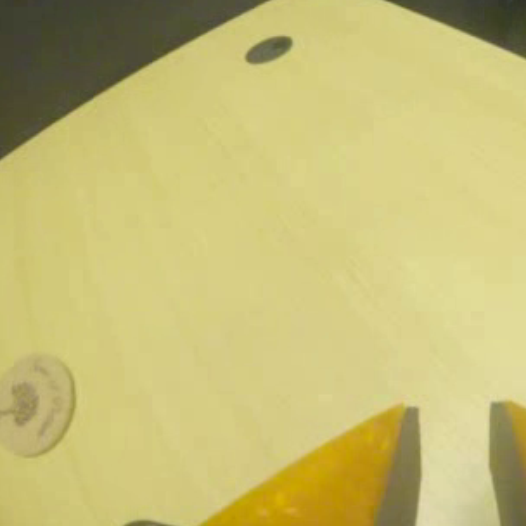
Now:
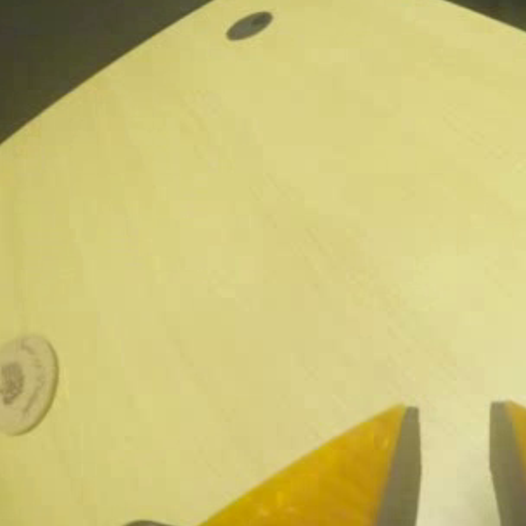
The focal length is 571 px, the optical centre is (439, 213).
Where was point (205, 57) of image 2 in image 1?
[223, 79]
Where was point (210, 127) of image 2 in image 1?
[231, 150]
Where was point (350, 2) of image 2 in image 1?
[369, 30]
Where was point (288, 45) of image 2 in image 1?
[308, 70]
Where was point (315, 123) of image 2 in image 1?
[342, 151]
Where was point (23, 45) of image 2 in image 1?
[36, 55]
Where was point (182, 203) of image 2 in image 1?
[205, 226]
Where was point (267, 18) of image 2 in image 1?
[287, 42]
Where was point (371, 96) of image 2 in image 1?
[397, 126]
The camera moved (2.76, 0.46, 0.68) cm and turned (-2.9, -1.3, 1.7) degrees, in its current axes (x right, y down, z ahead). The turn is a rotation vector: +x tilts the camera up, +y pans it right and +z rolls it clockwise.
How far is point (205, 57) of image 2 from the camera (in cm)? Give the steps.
Match in image 1: (223, 79)
Lens distortion: too large to triangulate
Depth by eye ≈ 55.9 cm
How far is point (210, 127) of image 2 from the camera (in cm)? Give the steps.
Match in image 1: (231, 150)
Lens distortion: too large to triangulate
Depth by eye ≈ 46.2 cm
